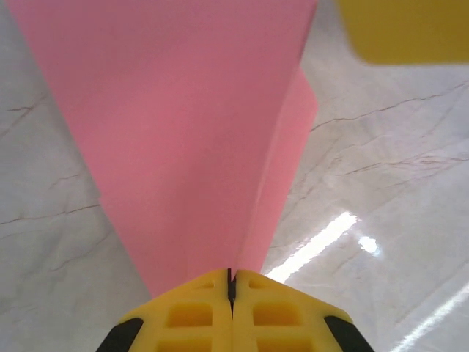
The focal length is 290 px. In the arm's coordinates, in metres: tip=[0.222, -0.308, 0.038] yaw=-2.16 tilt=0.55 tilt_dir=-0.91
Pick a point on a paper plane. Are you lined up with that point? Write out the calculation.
Paper plane: at (190, 147)
Going straight down, the gripper lands at: (221, 267)
Error right in the picture ~ -0.013 m
Error up in the picture ~ 0.048 m
Picture right, in the arm's axes = (cos(yaw), sin(yaw)) = (cos(-2.16), sin(-2.16)) = (-0.556, -0.831)
Picture up, in the arm's axes = (-sin(yaw), cos(yaw)) = (0.831, -0.556)
Move = error right * picture right + error up * picture up = -0.013 * (-0.556, -0.831) + 0.048 * (0.831, -0.556) = (0.047, -0.016) m
New position = tip + move = (0.222, -0.308) + (0.047, -0.016) = (0.269, -0.324) m
Distance to move = sqrt(0.047**2 + (-0.016)**2) = 0.050 m
Lined up (within 0.02 m)? 0.050 >= 0.02, so no
